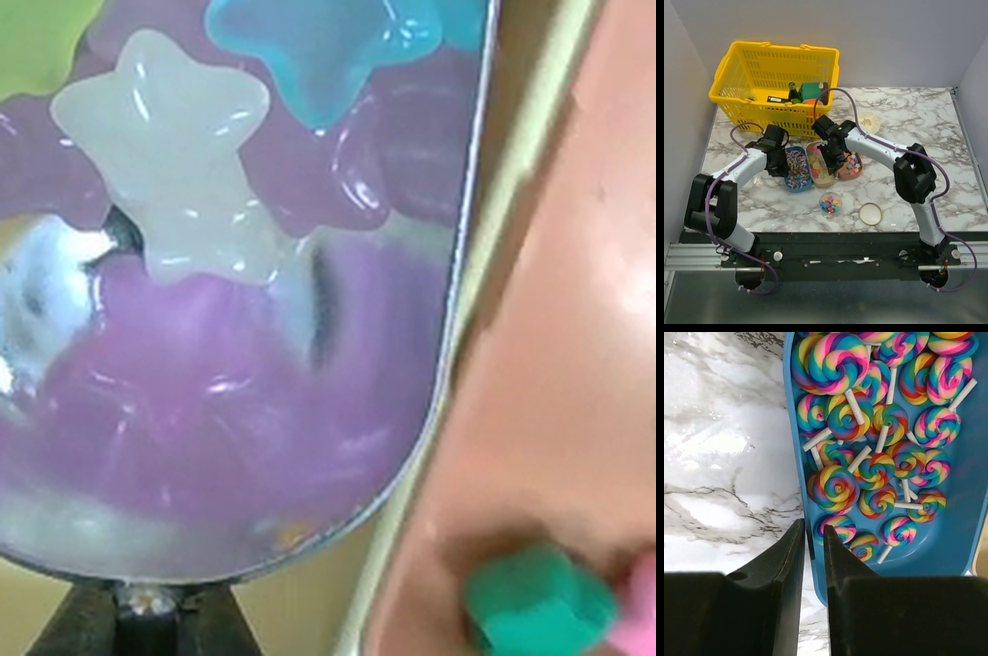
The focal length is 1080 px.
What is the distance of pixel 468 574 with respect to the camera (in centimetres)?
17.8

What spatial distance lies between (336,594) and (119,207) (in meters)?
0.06

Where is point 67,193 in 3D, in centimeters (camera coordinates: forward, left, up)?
(11.3, 2.7, 1.4)

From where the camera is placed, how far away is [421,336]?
0.395 feet

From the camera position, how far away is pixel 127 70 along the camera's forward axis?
10.9 cm

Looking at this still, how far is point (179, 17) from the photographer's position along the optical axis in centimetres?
10.8

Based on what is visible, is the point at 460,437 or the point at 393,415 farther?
the point at 460,437

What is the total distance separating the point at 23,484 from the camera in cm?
11.6

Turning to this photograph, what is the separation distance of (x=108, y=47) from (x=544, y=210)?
6.7 cm

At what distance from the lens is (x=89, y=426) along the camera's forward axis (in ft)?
0.39

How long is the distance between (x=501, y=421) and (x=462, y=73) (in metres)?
0.07

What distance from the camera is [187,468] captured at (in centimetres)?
12.1

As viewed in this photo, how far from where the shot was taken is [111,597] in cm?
12.1

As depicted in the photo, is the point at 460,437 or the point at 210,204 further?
the point at 460,437

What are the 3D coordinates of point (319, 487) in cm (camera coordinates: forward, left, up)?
(12.2, 0.1, -1.8)

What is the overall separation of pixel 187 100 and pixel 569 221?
6.3cm

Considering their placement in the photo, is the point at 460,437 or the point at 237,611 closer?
the point at 237,611

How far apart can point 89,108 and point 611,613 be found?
0.382 feet

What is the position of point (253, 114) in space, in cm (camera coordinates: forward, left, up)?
(11.3, 0.8, 2.2)

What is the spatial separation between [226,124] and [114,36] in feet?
0.05

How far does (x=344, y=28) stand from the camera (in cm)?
11.0
